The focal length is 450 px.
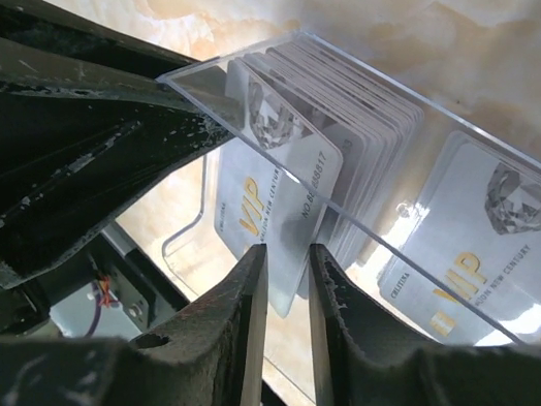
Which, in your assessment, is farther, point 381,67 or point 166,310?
point 166,310

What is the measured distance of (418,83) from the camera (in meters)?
0.141

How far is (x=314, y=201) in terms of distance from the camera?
141mm

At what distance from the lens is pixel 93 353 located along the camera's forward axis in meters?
0.034

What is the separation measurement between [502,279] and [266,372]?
23.7cm

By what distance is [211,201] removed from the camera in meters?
0.274

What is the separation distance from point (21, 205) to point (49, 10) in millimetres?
51

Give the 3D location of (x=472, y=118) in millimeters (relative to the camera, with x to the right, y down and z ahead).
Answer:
(63, -26, 134)

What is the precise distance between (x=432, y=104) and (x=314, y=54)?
1.72 inches

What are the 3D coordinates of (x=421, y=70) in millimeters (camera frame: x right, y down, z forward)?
(48, -42, 138)

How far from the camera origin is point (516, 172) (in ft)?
0.422

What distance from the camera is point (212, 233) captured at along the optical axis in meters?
0.294

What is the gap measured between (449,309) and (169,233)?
0.734 feet

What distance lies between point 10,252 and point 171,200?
18.7cm

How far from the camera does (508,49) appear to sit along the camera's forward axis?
0.117 m

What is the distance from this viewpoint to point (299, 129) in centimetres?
13.3

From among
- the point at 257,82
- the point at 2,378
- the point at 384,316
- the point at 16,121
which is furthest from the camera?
the point at 257,82

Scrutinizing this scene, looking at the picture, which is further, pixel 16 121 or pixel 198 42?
pixel 198 42

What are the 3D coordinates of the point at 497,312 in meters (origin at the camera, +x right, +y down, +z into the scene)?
(0.081, 0.039, 0.155)

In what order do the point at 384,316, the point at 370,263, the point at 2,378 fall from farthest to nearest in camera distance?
the point at 370,263 > the point at 384,316 > the point at 2,378

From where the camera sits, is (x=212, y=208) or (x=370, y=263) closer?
(x=370, y=263)

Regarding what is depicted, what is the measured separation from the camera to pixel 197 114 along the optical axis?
0.440 ft

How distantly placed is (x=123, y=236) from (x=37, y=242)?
310mm
